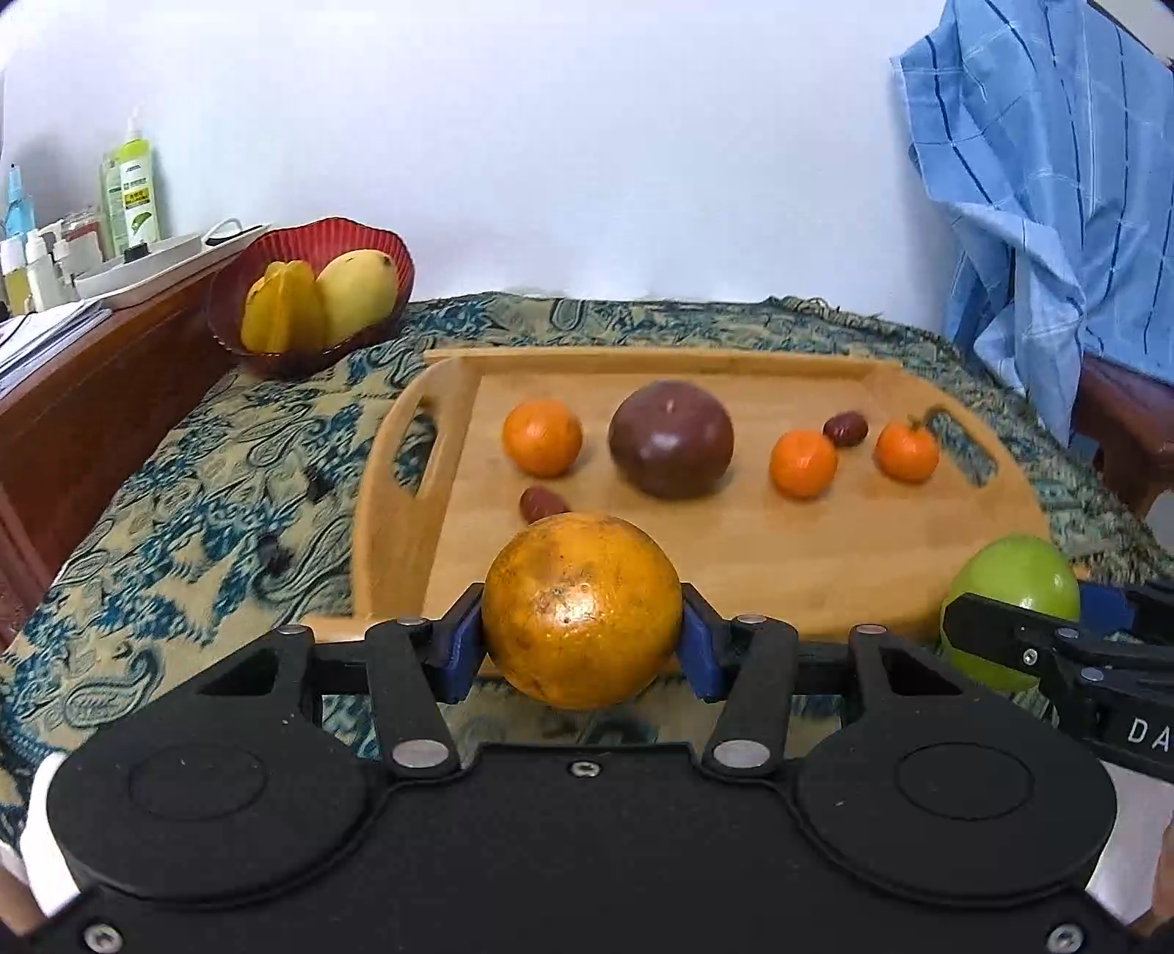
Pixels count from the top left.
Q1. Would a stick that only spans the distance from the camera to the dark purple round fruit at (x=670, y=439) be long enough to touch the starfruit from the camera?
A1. No.

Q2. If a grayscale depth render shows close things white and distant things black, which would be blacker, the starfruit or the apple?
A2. The starfruit.

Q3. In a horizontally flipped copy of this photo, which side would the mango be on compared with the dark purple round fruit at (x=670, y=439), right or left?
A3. Right.

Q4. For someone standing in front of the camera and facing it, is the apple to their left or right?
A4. Left.

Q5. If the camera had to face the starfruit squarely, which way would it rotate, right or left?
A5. Left.

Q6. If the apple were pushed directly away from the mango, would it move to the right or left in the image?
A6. Right.

